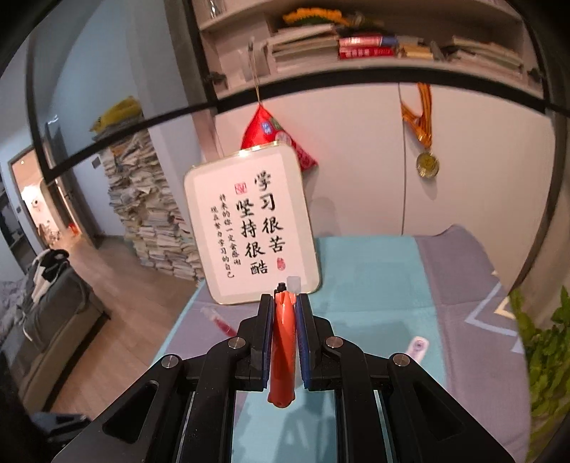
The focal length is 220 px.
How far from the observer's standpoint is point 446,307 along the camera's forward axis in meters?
0.252

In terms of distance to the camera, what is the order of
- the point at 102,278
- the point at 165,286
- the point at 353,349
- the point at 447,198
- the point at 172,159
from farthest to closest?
the point at 102,278, the point at 165,286, the point at 172,159, the point at 447,198, the point at 353,349

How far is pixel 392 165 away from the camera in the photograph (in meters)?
0.476

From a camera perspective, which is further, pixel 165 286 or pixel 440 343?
pixel 165 286

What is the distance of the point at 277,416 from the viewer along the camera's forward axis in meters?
0.201

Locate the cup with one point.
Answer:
(290,284)

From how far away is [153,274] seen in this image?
1.428m

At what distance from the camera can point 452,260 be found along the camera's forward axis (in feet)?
1.037

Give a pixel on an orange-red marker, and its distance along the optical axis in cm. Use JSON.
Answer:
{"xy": [283, 352], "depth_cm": 10.5}

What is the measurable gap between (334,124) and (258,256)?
0.372 metres

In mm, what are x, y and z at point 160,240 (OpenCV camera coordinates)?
(-723, -18, 1157)

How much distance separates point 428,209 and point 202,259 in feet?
1.854

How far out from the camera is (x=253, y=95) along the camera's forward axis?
50.1 cm

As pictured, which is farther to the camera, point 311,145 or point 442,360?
point 311,145

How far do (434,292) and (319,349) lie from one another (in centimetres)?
30.9

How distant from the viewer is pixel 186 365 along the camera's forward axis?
0.069m

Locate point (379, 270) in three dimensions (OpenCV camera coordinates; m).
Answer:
(0.167, 0.047, 0.352)

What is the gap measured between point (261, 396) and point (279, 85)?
2.126ft

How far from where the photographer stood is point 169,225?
1.031m
